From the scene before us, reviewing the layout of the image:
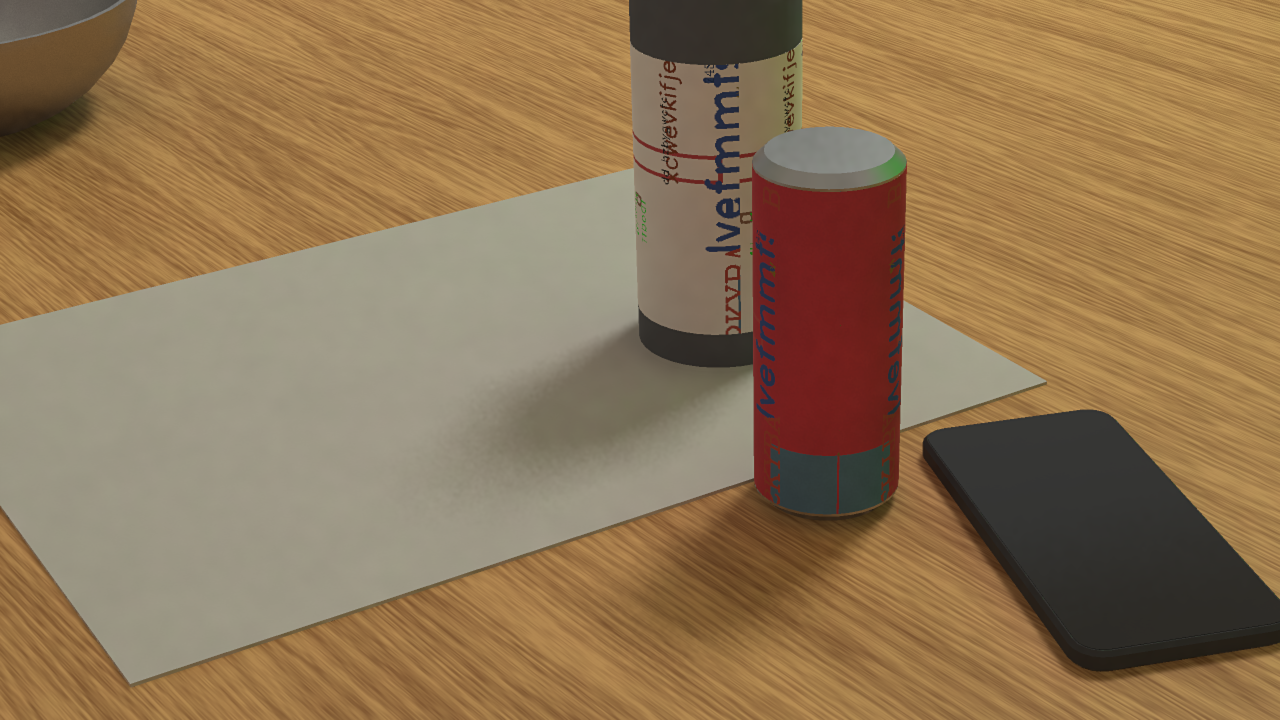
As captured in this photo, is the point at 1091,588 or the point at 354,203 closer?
the point at 1091,588

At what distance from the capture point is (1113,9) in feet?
4.423

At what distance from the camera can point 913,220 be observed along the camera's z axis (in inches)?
42.00

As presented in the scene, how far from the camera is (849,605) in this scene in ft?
2.518

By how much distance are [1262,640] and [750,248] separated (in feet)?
0.888

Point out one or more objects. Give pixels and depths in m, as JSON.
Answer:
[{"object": "can", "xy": [827, 320], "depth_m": 0.776}]

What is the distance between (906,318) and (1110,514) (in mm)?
189

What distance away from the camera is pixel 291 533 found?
0.818m

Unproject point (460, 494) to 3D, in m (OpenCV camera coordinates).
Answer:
(-0.067, 0.050, 0.841)

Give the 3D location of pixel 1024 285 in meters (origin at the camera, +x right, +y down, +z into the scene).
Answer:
(0.169, -0.033, 0.997)

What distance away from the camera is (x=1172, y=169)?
111.6 cm

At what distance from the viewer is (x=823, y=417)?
79.3cm

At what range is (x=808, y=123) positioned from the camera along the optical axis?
46.78 inches

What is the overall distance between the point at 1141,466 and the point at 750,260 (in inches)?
7.05

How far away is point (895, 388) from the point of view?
2.636 ft

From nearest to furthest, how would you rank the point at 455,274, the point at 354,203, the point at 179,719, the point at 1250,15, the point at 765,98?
the point at 179,719, the point at 765,98, the point at 455,274, the point at 354,203, the point at 1250,15

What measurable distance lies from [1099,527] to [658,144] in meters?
0.235

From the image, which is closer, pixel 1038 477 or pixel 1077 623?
pixel 1077 623
